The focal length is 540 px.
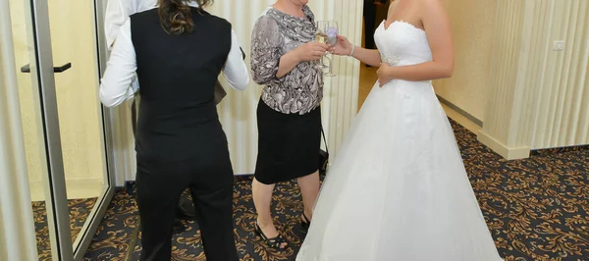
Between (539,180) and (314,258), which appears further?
(539,180)

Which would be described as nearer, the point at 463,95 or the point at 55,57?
the point at 55,57

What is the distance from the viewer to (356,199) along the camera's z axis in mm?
2557

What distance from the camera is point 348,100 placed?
3.95m

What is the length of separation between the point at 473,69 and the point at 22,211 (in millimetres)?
4807

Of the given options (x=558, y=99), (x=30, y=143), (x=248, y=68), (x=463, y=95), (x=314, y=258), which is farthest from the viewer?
(x=463, y=95)

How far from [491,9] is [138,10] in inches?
144

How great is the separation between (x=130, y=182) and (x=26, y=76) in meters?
1.87

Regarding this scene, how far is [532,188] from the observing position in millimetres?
3959

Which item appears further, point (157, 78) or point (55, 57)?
point (55, 57)

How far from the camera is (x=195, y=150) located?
79.4 inches

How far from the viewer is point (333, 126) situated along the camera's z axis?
4023 millimetres

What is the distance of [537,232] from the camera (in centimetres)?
331

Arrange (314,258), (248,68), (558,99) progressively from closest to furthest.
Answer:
(314,258)
(248,68)
(558,99)

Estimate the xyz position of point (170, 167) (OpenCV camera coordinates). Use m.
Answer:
(-0.46, 0.14, 2.00)

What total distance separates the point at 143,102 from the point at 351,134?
45.5 inches

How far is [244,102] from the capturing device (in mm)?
3916

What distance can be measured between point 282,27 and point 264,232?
1.20 metres

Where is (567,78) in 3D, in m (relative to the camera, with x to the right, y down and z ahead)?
(2.27, -0.43, 4.52)

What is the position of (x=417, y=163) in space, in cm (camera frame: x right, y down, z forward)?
(58, 15, 254)

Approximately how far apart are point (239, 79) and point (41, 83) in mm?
917

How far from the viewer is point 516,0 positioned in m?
4.24

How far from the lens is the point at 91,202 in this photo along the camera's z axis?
3244 millimetres
